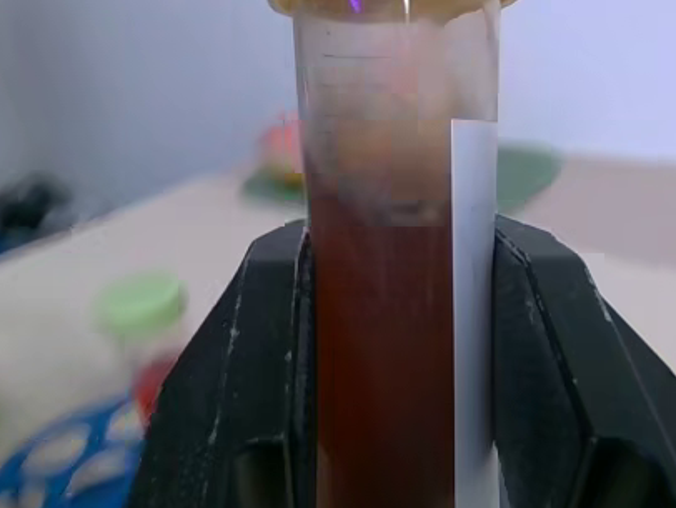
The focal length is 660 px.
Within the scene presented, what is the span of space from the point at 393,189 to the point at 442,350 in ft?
0.066

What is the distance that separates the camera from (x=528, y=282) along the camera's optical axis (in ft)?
0.248

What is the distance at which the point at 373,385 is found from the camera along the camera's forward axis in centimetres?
8.0

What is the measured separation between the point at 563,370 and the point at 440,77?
0.034 metres

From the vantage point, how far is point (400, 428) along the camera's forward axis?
0.266 feet

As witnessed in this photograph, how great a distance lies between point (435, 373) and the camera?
80 mm

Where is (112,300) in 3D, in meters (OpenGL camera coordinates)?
(-0.090, -0.018, -0.264)

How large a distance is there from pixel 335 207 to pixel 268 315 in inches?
0.64

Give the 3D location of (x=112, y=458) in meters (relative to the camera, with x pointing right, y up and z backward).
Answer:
(-0.106, -0.096, -0.316)

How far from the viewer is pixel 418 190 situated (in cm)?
7.5

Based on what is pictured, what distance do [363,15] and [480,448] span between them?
0.055 metres

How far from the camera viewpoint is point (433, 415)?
8.1 cm

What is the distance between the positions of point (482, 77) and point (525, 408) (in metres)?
0.038

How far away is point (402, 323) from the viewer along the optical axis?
0.078m

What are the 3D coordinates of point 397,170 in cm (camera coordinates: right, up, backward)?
(0.7, 1.0, -7.4)

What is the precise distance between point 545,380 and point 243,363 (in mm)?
30

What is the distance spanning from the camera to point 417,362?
7.9cm

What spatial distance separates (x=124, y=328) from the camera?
252mm
